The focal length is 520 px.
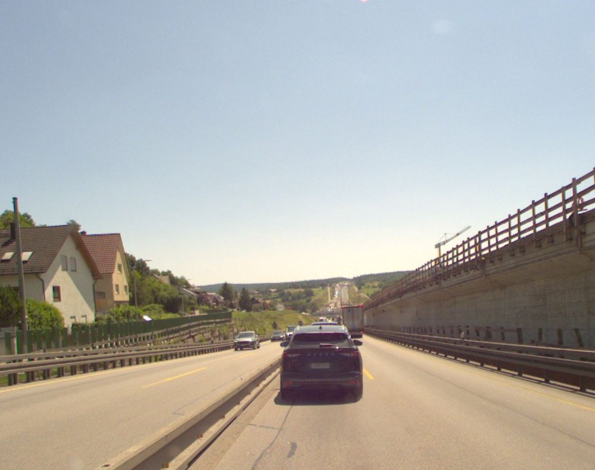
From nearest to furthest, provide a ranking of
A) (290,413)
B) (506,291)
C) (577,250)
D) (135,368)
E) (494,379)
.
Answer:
(290,413)
(494,379)
(577,250)
(135,368)
(506,291)

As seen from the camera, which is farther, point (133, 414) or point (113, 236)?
point (113, 236)

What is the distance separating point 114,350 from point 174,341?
41.4 feet

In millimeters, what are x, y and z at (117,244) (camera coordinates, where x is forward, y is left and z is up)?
(68530, 22946, -1539)

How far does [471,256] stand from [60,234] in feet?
119

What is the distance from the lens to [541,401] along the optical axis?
384 inches

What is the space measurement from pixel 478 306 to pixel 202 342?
23.0m

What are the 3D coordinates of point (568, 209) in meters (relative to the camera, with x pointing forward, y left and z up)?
(17.46, -9.00, 0.77)

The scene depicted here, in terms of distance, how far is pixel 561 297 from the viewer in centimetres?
2021

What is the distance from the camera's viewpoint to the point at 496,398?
10.3 m

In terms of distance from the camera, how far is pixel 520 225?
21555 millimetres

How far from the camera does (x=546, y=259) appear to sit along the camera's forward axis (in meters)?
19.3

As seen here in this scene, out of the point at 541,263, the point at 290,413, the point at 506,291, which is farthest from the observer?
the point at 506,291

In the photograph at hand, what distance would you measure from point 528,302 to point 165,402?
1833 cm

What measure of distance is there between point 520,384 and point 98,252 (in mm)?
63010

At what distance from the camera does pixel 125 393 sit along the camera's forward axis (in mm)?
12926

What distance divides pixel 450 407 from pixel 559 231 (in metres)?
11.3

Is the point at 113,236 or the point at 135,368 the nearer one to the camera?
the point at 135,368

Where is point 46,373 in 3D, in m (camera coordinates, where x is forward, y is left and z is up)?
(4.68, 2.27, -1.25)

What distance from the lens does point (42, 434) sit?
440cm

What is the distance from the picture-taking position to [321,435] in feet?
23.1

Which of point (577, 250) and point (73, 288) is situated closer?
point (577, 250)

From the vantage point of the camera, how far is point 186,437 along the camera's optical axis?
6165 millimetres
